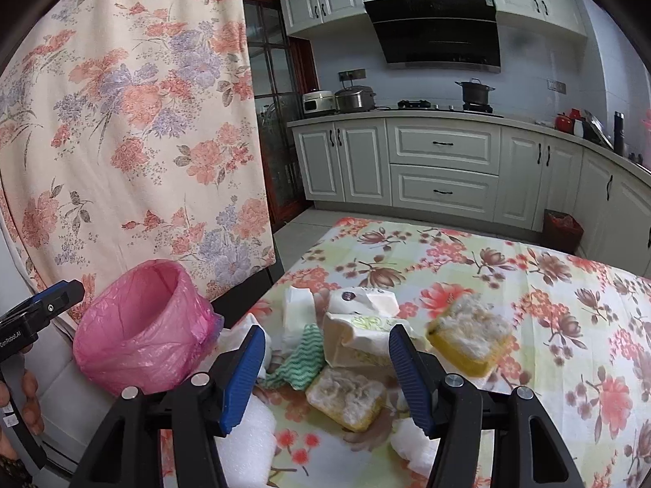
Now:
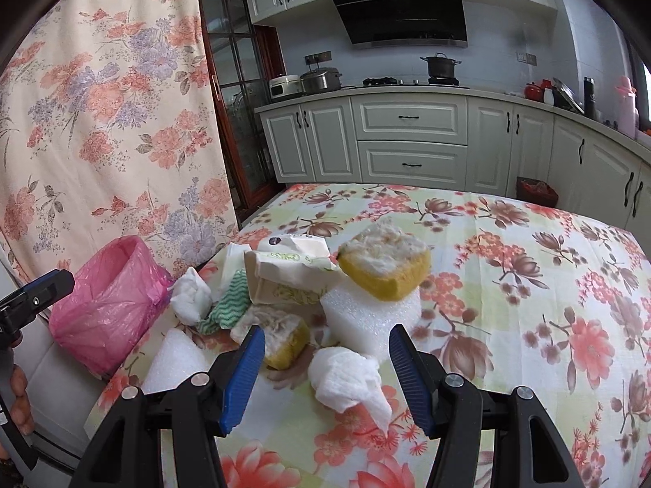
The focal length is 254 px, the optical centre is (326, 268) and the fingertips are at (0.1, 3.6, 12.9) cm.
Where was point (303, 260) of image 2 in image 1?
[386, 326]
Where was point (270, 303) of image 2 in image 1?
[347, 365]
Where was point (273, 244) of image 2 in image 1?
[347, 300]
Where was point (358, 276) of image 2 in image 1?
[450, 354]
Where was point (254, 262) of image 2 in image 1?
[348, 334]
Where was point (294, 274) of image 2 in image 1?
[383, 345]
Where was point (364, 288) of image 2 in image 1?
[452, 363]
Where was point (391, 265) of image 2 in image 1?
[485, 348]
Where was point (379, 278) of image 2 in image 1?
[475, 361]
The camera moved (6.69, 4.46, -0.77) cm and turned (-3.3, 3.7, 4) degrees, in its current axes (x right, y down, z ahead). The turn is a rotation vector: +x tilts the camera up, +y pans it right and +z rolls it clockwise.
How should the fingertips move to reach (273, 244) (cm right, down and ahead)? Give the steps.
Match in image 1: (347, 300)
Lens distortion: small
Corrected for the turn = (347, 300) rotated by (3.3, -3.7, -4) degrees = (332, 284)
Shift in x = 332 - 273 = 59 px
Pixels from centre = 332 - 326 = 6 px
Depth = (focal length * move right - pixels from centre * move ahead) / shift = (254 * 6.69 - 6 * (-0.77)) / 59 = (1699.26 - (-4.62)) / 59 = 1703.88 / 59 = 28.9 cm
Right of the camera = (x - centre x) * depth / focal length = (273 - 326) * 28.9 / 254 = -6.0 cm
Down from the camera = (y - centre y) * depth / focal length = (244 - 268) * 28.9 / 254 = -2.7 cm
From the fingertips = (right, down, depth) - fingertips = (-6.0, -2.7, 28.9) - (0.1, 3.6, 12.9) = (-6.1, -6.3, 16.0) cm
If I closed now, would that point be between the fingertips? no
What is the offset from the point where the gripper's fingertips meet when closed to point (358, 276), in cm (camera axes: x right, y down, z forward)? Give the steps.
Match in image 1: (450, 354)
Lens distortion: too large to triangulate
Estimated depth ≈ 19.5 cm
Right of the camera = (x - centre x) * depth / focal length = (358 - 326) * 19.5 / 254 = 2.5 cm
Down from the camera = (y - centre y) * depth / focal length = (276 - 268) * 19.5 / 254 = 0.6 cm
From the fingertips = (right, down, depth) - fingertips = (2.5, 0.6, 19.5) - (0.1, 3.6, 12.9) = (2.4, -3.0, 6.6) cm
If I closed now, would that point be between the fingertips? no
